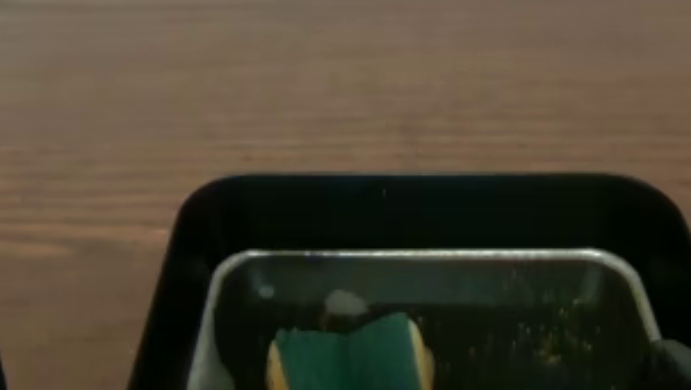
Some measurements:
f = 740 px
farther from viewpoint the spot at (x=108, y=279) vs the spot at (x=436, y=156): spot at (x=436, y=156)
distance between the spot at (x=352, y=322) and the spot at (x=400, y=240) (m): 0.041
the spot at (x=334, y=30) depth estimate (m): 0.450
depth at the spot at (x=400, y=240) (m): 0.311
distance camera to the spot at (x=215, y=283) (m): 0.305
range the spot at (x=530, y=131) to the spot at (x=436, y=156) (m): 0.052
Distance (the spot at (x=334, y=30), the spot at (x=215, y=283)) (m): 0.205
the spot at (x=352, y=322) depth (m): 0.292
